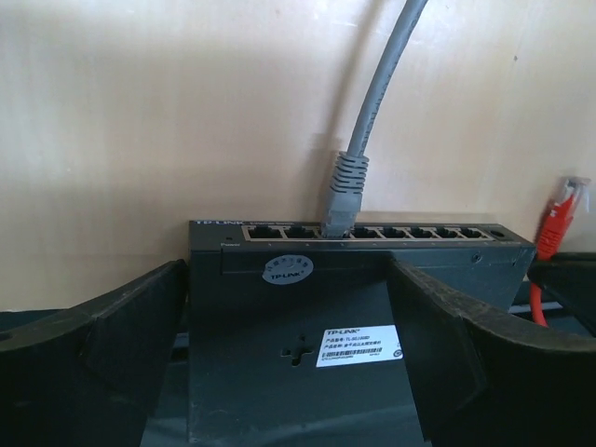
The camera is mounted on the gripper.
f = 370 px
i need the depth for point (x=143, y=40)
4.3 in.
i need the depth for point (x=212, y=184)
5.3 in.
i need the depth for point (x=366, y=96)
5.1 in.
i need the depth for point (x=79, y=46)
4.2 in.
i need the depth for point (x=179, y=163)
5.0 in.
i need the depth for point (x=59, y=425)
2.9 in.
